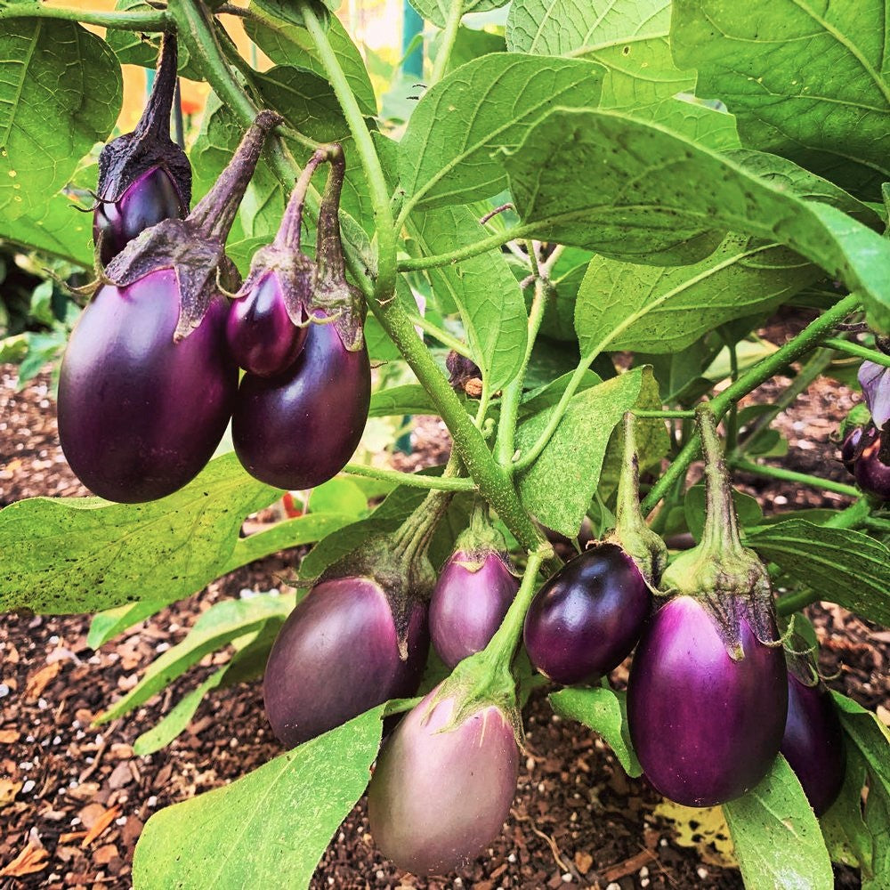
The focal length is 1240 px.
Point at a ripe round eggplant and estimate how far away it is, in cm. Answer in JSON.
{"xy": [143, 392], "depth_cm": 38.8}
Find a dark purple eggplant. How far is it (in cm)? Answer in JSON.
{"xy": [709, 662], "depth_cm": 46.6}
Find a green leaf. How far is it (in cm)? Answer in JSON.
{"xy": [484, 124], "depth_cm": 44.7}
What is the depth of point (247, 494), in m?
0.574
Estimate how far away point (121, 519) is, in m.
0.541
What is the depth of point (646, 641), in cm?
48.6
